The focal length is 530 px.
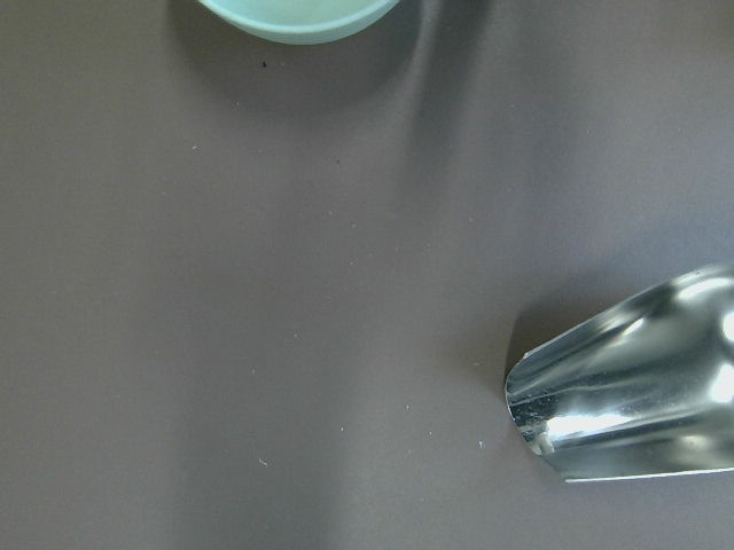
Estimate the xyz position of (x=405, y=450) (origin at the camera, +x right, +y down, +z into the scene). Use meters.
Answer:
(0.020, 0.097, 0.288)

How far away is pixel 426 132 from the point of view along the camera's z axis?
284 millimetres

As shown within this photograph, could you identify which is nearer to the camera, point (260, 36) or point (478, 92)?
point (260, 36)

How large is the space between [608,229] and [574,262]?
25mm

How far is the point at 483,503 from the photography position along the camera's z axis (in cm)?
28.8

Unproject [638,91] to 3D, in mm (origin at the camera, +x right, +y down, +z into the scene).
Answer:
(143, -97, 281)

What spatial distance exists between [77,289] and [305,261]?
0.413ft

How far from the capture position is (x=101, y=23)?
286mm

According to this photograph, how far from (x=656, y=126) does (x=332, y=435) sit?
240 mm

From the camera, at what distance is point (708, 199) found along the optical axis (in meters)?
0.28

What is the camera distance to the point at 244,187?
28.6 cm

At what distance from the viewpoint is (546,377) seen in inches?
10.63

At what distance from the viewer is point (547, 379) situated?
0.886 ft

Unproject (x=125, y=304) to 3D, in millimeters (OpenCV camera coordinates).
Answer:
(-132, 17, 289)

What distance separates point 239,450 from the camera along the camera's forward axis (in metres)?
0.29

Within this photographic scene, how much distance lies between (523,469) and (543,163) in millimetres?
165

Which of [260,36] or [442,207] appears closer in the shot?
[260,36]

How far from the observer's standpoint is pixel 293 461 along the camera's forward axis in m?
0.29

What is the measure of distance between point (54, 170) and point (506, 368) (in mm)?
268

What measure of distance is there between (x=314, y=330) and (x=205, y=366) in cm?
6.3

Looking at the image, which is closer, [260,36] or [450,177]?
[260,36]
